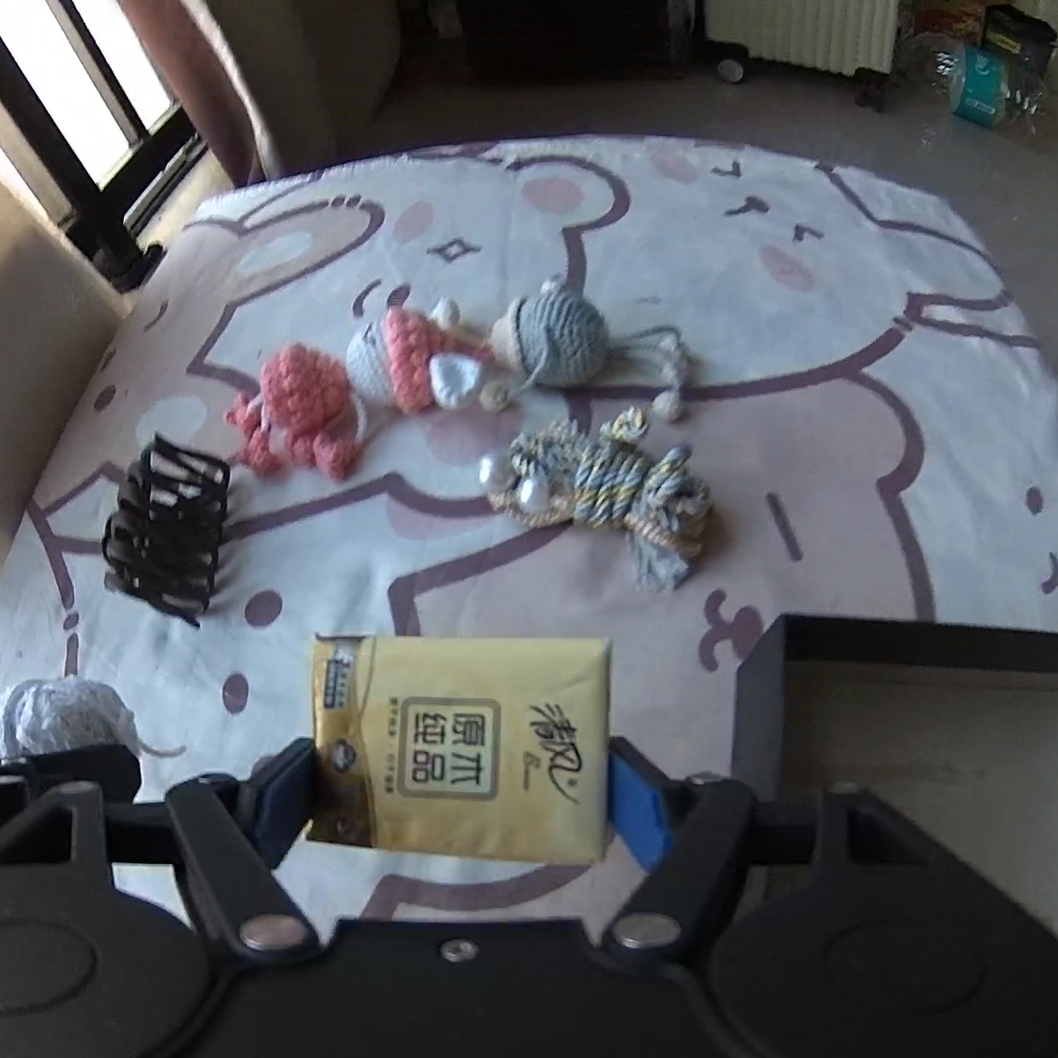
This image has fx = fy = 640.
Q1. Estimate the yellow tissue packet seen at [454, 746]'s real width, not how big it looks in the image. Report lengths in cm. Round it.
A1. 6 cm

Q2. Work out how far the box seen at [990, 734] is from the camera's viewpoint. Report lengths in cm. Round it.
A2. 20 cm

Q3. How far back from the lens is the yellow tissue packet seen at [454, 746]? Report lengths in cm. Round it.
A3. 13 cm

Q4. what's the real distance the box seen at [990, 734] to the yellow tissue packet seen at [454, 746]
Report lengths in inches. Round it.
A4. 10 in

